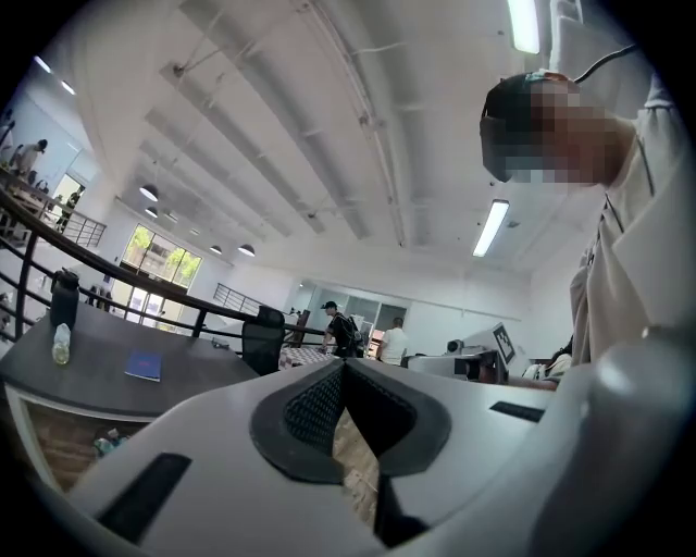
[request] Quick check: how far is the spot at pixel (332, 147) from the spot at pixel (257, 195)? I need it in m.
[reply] It's about 3.078 m.
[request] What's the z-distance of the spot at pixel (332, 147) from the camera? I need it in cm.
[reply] Maybe 231.0 cm.
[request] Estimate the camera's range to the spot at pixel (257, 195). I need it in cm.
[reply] Somewhere near 422.3 cm.
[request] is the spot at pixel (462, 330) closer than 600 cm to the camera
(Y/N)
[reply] Y.
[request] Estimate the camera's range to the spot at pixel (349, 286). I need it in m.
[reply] It's roughly 4.325 m from the lens.
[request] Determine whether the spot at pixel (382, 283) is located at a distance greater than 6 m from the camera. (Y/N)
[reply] N.
